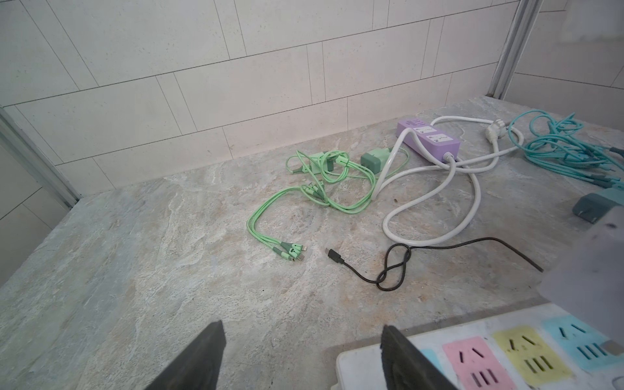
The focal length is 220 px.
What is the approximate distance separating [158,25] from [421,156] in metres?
0.572

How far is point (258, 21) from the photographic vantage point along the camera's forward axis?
1.491ft

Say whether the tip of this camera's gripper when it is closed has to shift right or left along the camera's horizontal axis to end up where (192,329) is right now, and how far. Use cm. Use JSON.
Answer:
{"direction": "left", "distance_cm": 12.3}

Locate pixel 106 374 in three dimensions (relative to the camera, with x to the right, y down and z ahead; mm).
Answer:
(-203, 162, 225)

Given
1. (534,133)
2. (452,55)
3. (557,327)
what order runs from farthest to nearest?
(452,55)
(534,133)
(557,327)

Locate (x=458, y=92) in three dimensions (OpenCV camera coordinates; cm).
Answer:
(46.0, -31.6, 63.8)

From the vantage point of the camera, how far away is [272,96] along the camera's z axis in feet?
1.760

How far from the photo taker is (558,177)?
34.4cm

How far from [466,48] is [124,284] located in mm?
890

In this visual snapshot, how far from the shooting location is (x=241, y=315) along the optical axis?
252 mm

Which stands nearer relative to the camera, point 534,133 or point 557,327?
point 557,327

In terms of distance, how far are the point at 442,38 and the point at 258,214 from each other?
0.622 metres

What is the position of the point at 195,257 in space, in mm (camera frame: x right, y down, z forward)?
(-160, 69, 329)

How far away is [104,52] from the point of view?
0.427 metres

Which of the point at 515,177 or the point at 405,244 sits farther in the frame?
the point at 515,177

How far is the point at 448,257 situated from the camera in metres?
0.268

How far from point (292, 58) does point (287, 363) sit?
1.798 ft

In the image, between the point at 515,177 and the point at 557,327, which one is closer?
the point at 557,327

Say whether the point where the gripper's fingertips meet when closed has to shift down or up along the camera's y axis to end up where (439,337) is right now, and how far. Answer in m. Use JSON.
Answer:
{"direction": "down", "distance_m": 0.050}

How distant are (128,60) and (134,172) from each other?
239mm

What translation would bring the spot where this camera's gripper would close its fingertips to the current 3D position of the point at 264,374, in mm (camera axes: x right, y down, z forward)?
(-34, 96, 112)

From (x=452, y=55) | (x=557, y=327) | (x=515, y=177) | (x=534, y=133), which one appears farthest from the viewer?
(x=452, y=55)

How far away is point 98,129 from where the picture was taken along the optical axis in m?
0.491

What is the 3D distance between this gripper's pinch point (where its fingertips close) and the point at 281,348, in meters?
0.152

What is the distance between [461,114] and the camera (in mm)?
562

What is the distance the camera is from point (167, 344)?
0.239 meters

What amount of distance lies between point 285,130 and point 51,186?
561mm
